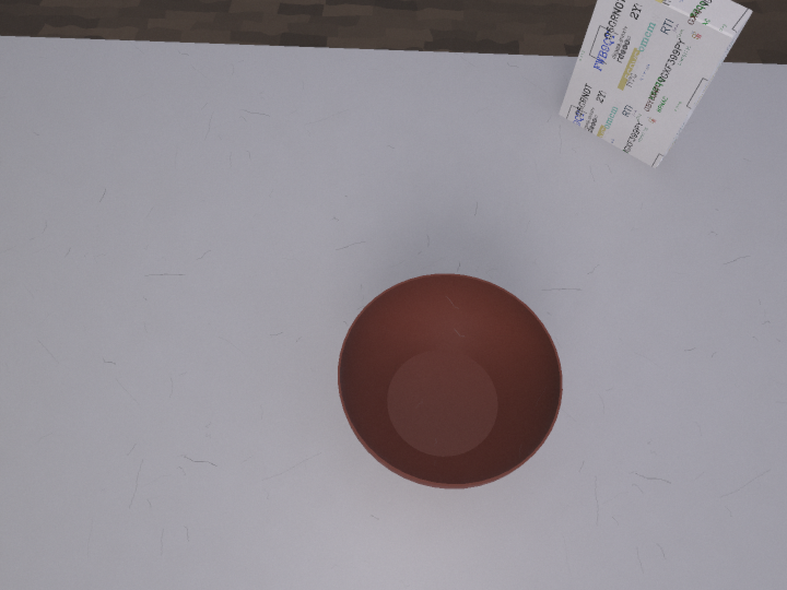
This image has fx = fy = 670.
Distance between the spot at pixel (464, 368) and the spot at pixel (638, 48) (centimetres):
18.6 cm
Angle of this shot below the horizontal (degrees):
63°
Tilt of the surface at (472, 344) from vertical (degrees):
45°
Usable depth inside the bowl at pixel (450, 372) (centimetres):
4.0 cm
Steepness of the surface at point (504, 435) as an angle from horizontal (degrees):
48°
